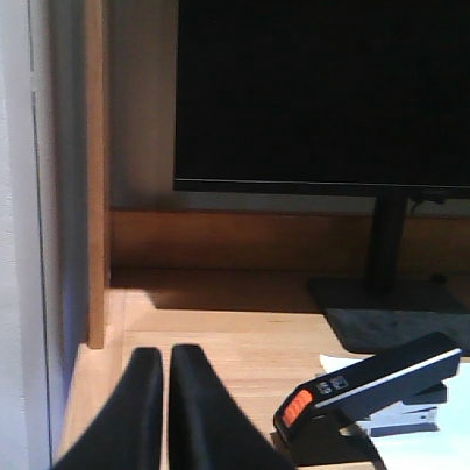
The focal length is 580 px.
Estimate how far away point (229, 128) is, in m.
0.57
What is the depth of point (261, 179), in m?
0.58
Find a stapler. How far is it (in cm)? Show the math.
Position in the image: (392, 391)
Edges: (281, 443), (454, 375)
Size in the image = √((454 − 281)² + (443 − 375)²) = 186 px
True size ≈ 14.2 cm
Distance from the camera = focal length × true size ÷ size in the image = 580 × 14.2 ÷ 186 = 44.3 cm
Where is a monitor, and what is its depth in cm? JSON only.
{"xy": [392, 94], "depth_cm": 55.9}
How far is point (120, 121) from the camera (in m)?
0.76
